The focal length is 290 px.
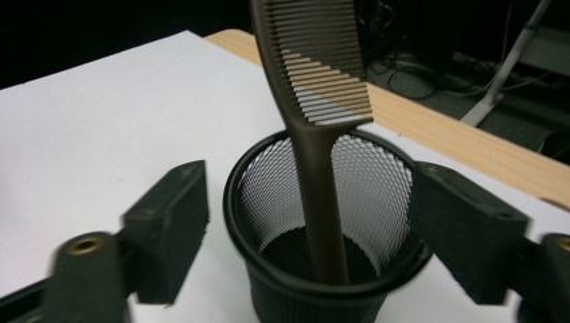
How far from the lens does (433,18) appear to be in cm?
151.8

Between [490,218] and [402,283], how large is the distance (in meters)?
0.044

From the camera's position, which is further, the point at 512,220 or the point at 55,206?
the point at 55,206

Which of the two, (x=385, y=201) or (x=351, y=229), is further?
(x=351, y=229)

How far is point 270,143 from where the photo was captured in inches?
5.81

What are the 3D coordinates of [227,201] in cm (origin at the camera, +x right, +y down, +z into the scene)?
(-2.3, 1.7, 12.0)

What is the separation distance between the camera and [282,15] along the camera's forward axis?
9.5cm

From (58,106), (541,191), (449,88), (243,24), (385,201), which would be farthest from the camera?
(449,88)

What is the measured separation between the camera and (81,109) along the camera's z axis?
1.117 ft

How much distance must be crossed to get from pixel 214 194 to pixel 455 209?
0.205 m

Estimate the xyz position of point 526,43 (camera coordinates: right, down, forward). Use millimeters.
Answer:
(981, -475, 1177)

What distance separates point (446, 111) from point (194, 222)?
1.668m

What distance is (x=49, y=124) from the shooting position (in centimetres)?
32.1

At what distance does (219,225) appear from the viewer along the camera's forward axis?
0.752ft

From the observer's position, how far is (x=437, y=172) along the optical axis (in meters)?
0.087

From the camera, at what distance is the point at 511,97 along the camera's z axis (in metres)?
1.513

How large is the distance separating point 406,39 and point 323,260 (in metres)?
2.021

